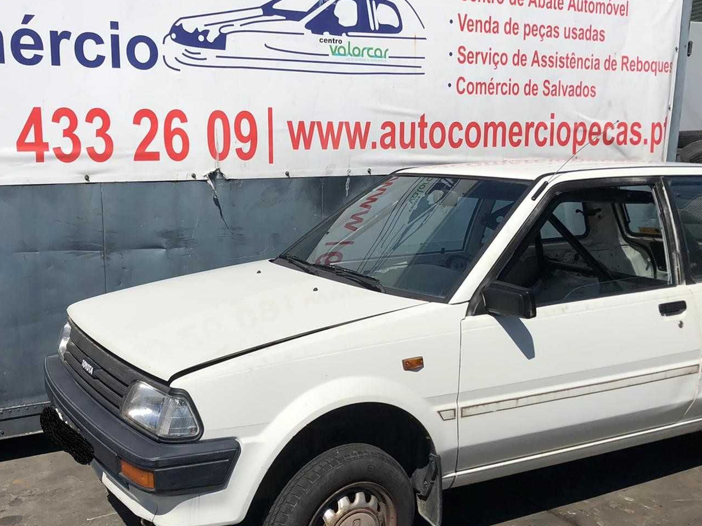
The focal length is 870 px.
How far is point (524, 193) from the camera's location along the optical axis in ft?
13.2

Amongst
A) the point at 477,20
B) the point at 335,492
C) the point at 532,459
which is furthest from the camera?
the point at 477,20

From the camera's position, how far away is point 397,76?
227 inches

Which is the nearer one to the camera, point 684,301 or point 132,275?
point 684,301

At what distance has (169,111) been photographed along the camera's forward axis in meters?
5.02

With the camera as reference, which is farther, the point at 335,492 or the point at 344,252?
the point at 344,252

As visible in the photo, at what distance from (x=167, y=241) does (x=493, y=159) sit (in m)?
2.41

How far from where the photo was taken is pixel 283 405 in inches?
128

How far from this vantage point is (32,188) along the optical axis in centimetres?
469

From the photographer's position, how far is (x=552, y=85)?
6.46 metres

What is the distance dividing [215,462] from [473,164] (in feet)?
7.85

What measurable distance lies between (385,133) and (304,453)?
2.91 metres

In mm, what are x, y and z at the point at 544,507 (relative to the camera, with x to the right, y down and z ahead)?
(1007, 1276, 4522)

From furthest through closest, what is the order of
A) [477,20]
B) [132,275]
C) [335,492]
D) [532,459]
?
[477,20], [132,275], [532,459], [335,492]

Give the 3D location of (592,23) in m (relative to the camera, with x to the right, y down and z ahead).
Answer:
(1.81, -1.80, 6.61)

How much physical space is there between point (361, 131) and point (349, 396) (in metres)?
2.72

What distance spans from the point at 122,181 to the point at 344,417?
2.24 metres

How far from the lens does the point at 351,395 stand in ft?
11.0

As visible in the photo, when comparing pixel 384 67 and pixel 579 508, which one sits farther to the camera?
pixel 384 67

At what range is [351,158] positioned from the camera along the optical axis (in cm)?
570

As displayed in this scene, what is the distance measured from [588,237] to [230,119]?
2219 millimetres

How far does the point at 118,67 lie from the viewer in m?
4.83

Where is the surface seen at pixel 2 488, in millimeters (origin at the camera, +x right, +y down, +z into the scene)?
(-1910, 1236, 4713)
